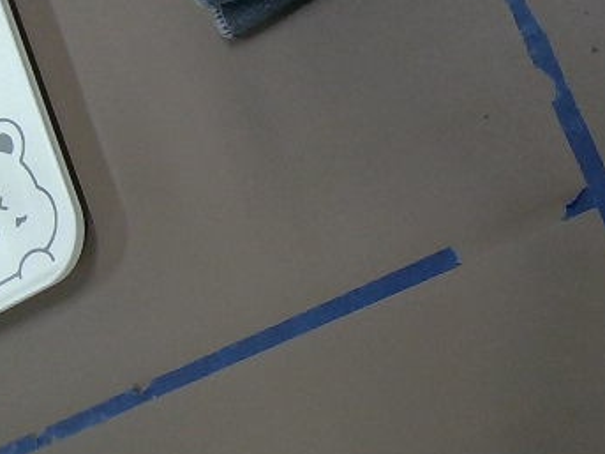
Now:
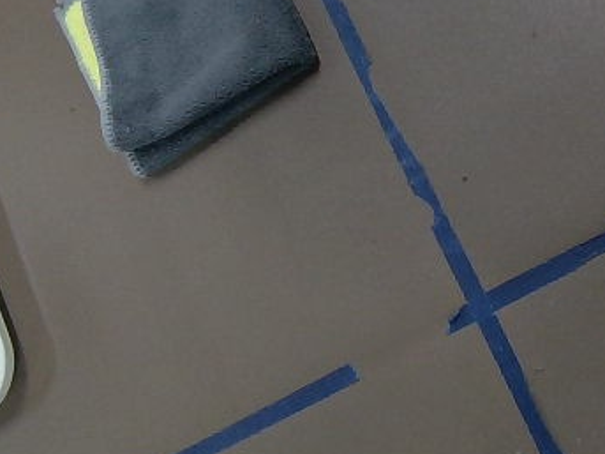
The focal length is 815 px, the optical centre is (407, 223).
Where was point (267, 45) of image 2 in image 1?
out of view
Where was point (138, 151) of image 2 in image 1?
[227, 6]
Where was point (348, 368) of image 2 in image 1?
[449, 251]
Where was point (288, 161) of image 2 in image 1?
[392, 25]
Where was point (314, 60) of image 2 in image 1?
out of view
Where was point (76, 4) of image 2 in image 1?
out of view
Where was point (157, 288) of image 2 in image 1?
[241, 159]
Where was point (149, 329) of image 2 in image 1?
[230, 202]
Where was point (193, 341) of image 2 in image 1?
[278, 216]
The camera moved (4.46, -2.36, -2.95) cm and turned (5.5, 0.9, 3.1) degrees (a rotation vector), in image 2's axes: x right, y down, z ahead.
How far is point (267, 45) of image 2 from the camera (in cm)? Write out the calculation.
Match in image 1: out of view, so can't triangulate
Depth ≈ 40.9 cm
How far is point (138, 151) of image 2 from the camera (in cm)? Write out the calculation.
Match in image 1: (227, 6)
Lens distortion: small
With the camera's turn undone = (227, 6) rotated by (-5.5, -0.9, -3.1) degrees = (208, 97)
Parallax in x = 208 - 138 = 70 px
Pixels from centre = 208 - 407 = -199 px
Depth = (focal length · move right - pixels from centre · move ahead) / parallax = (815 · 4.46 - (-199) · (-2.95)) / 70 = (3634.9 - 587.05) / 70 = 3047.85 / 70 = 43.5 cm
